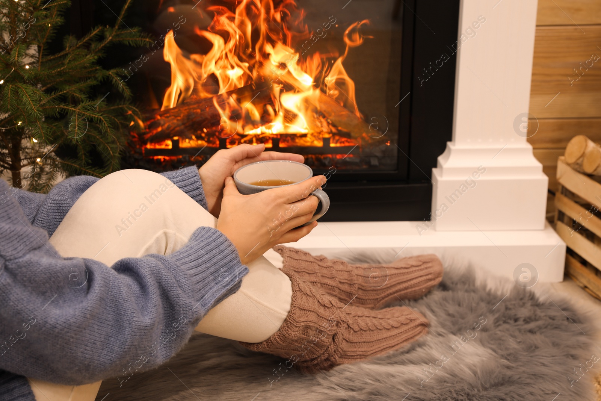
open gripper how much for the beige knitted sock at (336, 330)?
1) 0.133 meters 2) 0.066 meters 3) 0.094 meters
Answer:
3
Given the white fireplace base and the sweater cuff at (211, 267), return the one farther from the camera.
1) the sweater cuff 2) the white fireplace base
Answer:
2
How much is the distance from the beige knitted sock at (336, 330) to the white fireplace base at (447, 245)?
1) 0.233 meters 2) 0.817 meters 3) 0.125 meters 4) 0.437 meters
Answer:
4
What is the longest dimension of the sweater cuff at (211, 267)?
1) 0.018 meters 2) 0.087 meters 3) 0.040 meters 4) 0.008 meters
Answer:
2
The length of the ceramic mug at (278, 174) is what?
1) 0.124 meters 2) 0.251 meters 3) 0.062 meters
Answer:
1
